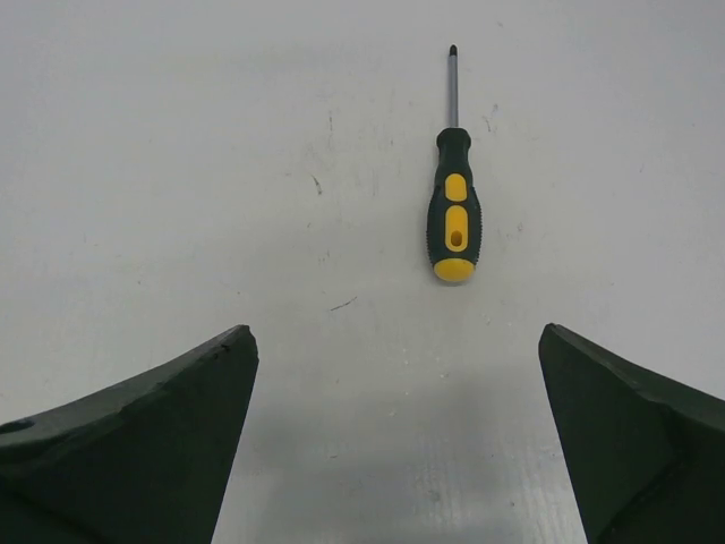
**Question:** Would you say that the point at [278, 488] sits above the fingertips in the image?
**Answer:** No

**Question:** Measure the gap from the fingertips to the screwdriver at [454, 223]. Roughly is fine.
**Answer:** Roughly 8 cm

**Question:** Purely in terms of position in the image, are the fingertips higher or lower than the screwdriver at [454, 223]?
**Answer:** Lower

